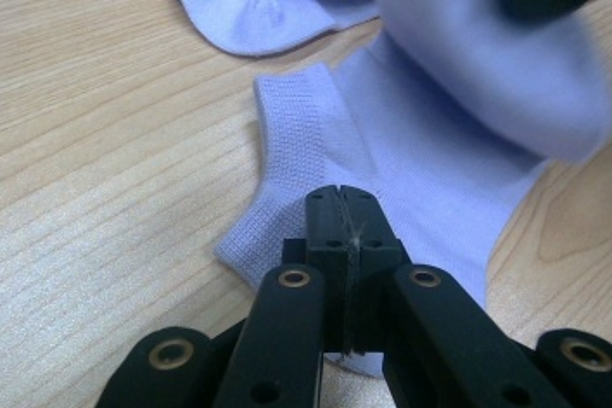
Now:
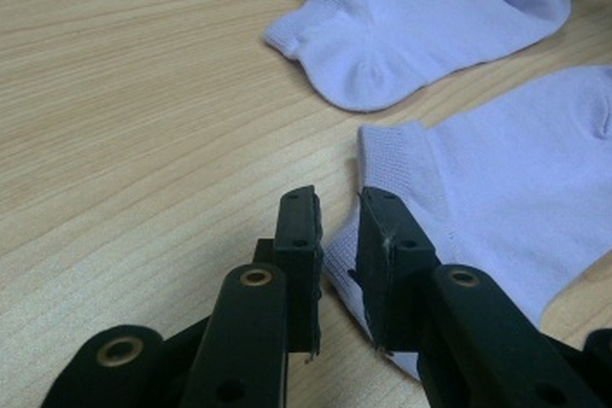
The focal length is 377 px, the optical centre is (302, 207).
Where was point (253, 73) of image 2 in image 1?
[123, 13]
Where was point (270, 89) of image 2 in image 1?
[144, 32]
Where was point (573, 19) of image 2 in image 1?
out of view
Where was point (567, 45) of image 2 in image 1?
out of view
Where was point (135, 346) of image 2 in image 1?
on the gripper
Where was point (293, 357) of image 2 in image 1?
hidden
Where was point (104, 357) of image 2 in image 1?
on the gripper
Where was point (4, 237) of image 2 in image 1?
out of view
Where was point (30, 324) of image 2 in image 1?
out of view
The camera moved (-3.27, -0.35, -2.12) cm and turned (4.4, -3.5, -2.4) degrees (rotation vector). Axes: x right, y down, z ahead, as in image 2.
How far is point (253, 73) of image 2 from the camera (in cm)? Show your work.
In image 1: (123, 13)
Lens distortion: small
Corrected for the turn = (123, 13) rotated by (-4.4, 3.5, 2.4) degrees = (163, 46)
Parallax in x = 163 - 253 = -90 px
Pixels from centre = 163 - 302 = -139 px
Depth = (focal length · move right - pixels from centre · move ahead) / parallax = (377 · (-3.27) - (-139) · (-2.12)) / (-90) = (-1232.79 - 294.68) / (-90) = -1527.47 / (-90) = 17.0 cm
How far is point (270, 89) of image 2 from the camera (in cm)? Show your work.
In image 1: (144, 32)
Lens distortion: small
Corrected for the turn = (144, 32) rotated by (-4.4, 3.5, 2.4) degrees = (181, 64)
Parallax in x = 181 - 270 = -89 px
Pixels from centre = 181 - 302 = -121 px
Depth = (focal length · move right - pixels from centre · move ahead) / parallax = (377 · (-3.27) - (-121) · (-2.12)) / (-89) = (-1232.79 - 256.52) / (-89) = -1489.31 / (-89) = 16.7 cm
